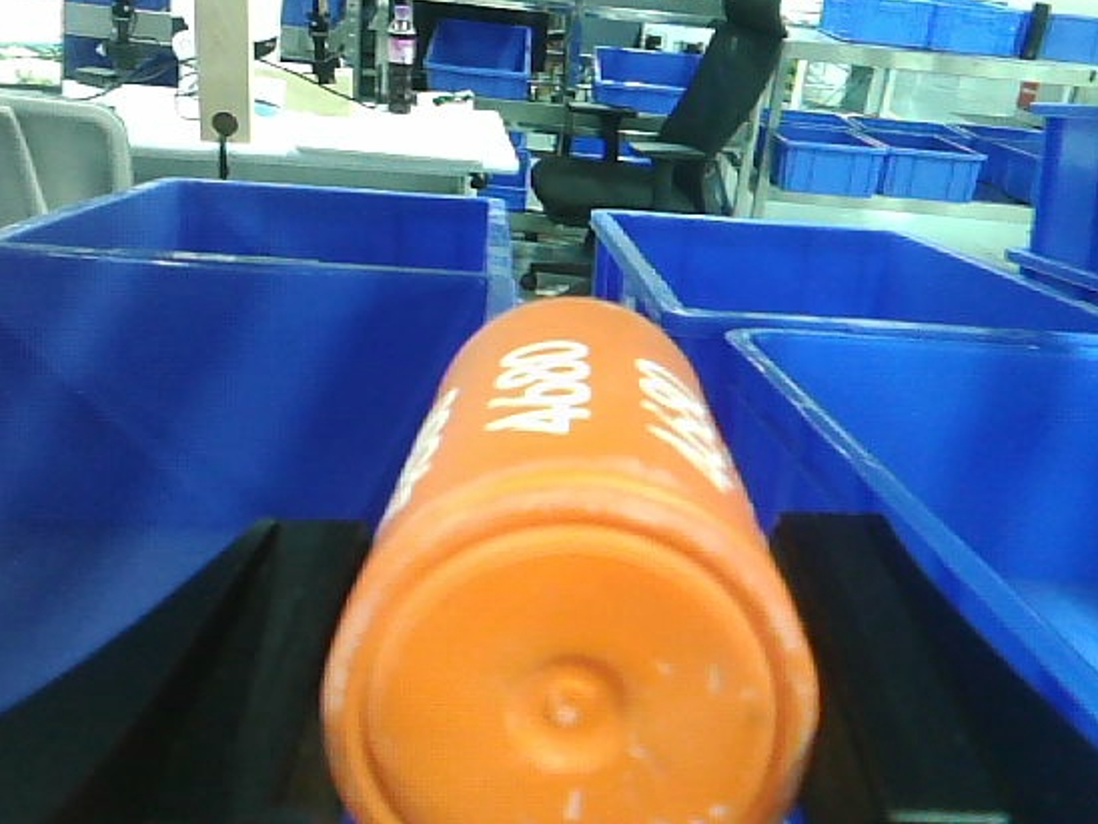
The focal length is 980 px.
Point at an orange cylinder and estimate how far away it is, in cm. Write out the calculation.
Location: (572, 662)
Endpoints: (365, 560), (774, 560)
Size in the image = 774 − 365 = 409 px
Real size ≈ 4.0 cm
Distance from the camera = focal length × real size / size in the image = 980 × 4.0 / 409 = 9.6 cm
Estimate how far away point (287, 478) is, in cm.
62.0
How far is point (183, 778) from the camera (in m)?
0.081
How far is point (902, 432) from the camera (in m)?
0.606
